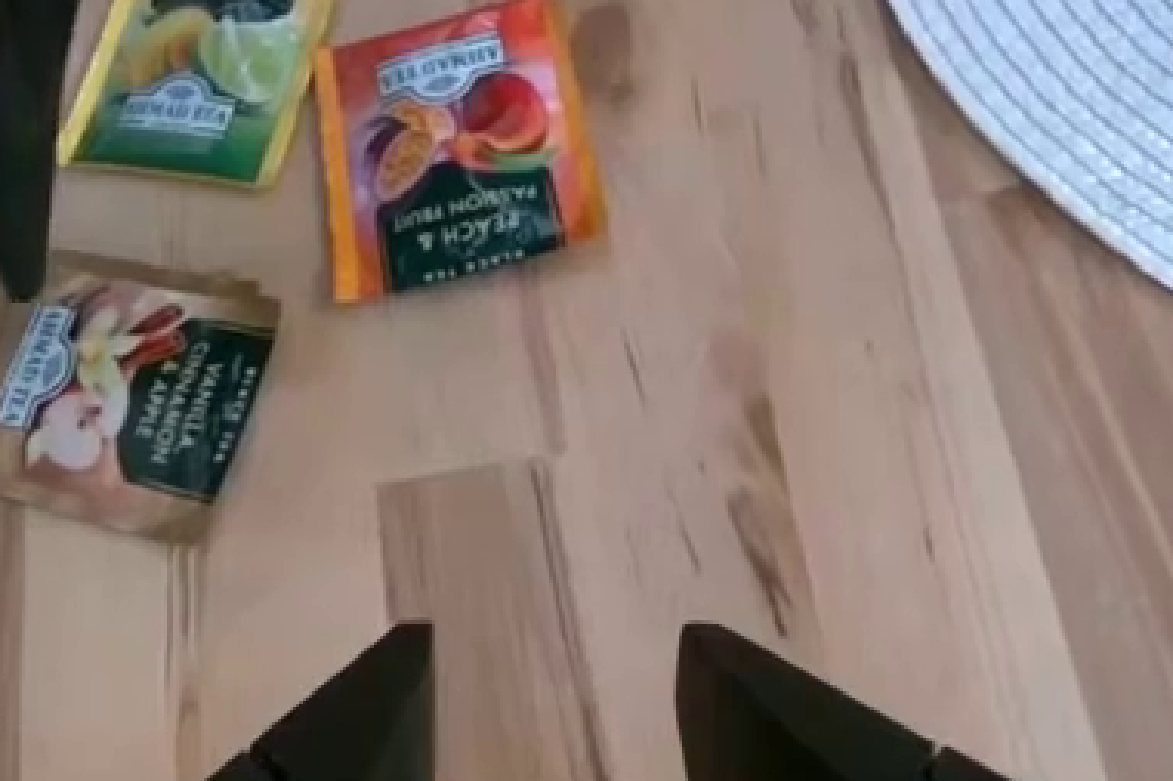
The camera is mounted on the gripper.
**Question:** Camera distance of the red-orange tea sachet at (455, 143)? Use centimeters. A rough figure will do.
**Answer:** 24 cm

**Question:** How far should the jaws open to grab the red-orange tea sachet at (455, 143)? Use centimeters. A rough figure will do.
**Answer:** 6 cm

